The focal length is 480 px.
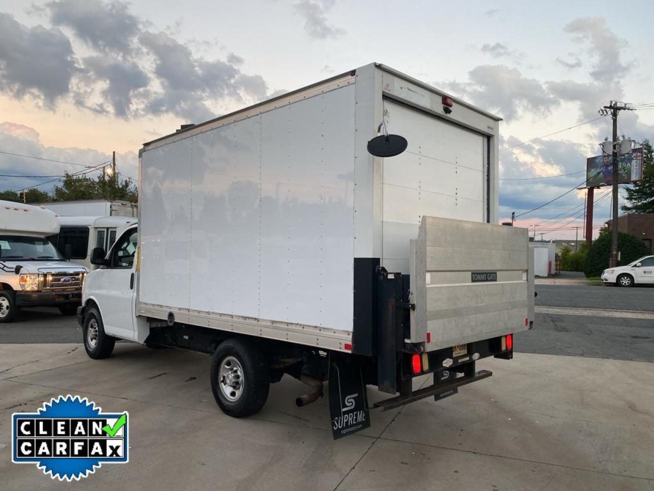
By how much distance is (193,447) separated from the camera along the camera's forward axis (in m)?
4.51

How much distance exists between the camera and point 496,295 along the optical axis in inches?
182

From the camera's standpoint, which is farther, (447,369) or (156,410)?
(156,410)

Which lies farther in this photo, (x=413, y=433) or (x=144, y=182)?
(x=144, y=182)

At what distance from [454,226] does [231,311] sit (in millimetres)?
2502

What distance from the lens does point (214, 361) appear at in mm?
5383

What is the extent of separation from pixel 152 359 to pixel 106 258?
74.2 inches

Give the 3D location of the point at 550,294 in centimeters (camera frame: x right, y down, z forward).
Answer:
(909, 198, 1966)

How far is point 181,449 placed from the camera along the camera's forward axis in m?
4.47

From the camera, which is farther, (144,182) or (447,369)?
(144,182)

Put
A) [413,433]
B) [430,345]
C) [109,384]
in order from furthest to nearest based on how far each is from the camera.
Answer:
[109,384], [413,433], [430,345]

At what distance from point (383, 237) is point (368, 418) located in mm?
1779

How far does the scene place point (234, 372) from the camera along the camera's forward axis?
527cm

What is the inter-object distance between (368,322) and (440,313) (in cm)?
61

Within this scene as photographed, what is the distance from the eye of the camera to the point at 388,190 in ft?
14.0

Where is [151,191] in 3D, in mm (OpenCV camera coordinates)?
(-2399, -734, 6590)

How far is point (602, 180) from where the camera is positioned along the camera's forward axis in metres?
42.8

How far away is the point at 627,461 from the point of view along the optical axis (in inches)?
172

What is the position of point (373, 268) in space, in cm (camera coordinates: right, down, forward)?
(37, 19, 393)

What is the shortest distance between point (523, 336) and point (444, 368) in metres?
6.81

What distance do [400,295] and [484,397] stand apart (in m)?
3.13

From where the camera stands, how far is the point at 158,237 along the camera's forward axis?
21.0 ft

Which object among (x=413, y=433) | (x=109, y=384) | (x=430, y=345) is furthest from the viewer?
(x=109, y=384)
